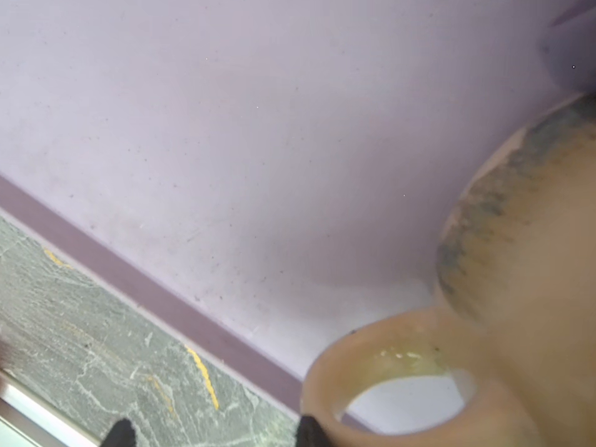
sensor-to-surface at column 513, row 38 distance (cm):
14.6
the surface at column 146, row 72 vs the surface at column 199, row 381 nearer:
surface at column 146, row 72
the surface at column 434, row 143 ↔ the surface at column 146, row 72 distance (cm):
10.3
